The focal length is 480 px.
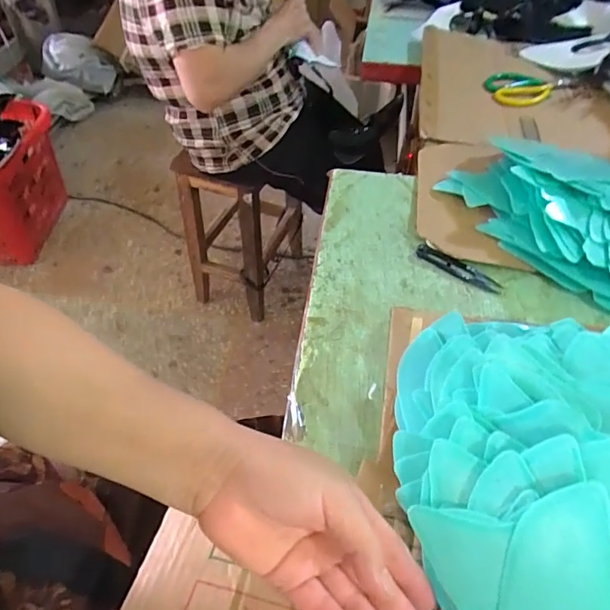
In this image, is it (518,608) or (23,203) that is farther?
(23,203)

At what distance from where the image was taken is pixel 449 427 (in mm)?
334

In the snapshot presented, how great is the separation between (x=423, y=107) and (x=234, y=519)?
70.1 centimetres

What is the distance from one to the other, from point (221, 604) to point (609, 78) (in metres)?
0.96

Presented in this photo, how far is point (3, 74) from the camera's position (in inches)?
85.28

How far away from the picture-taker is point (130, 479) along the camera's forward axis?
289mm

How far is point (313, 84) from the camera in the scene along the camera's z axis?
1082 millimetres

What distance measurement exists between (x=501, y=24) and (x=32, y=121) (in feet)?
4.72

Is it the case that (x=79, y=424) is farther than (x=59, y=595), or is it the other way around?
(x=59, y=595)

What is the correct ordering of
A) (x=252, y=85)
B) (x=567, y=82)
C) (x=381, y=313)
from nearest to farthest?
(x=381, y=313) → (x=567, y=82) → (x=252, y=85)

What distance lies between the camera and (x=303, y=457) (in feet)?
0.91

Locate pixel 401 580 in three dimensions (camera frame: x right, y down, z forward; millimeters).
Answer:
(61, 173, 302)

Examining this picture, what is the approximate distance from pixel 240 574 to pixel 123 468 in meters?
0.12

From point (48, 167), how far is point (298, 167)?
94.0 centimetres

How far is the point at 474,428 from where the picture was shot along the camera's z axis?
32.8cm

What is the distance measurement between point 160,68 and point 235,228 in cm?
87.7

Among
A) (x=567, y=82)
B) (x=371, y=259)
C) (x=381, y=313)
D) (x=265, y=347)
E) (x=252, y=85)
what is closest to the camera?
(x=381, y=313)

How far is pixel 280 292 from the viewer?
1.53 m

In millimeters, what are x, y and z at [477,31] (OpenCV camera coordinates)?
(359, -568, 1001)

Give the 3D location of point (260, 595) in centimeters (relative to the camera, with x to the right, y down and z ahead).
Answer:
(-3.0, 19.5, 32.3)

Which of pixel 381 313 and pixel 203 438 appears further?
pixel 381 313

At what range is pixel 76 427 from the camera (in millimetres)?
282

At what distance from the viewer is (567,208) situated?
52.3cm
